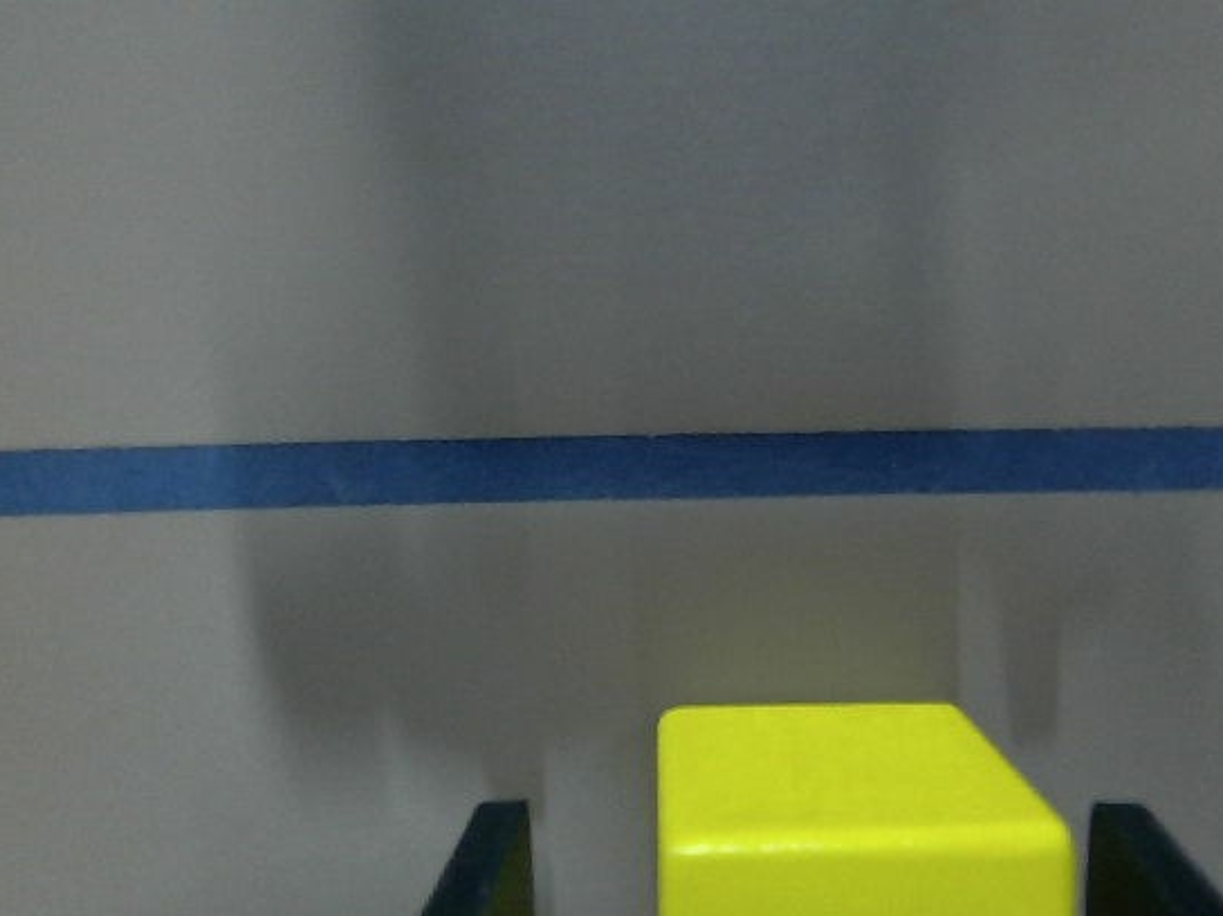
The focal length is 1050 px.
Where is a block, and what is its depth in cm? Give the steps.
Pixel: (869, 878)
Edges: (660, 873), (1073, 873)
Size in pixels = 1073 − 660 = 413 px
Real size ≈ 5.0 cm
Depth = focal length × real size ÷ size in pixels = 1050 × 5.0 ÷ 413 = 12.7 cm
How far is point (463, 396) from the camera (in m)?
0.17
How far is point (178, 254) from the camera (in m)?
0.16
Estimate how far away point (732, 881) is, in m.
0.12
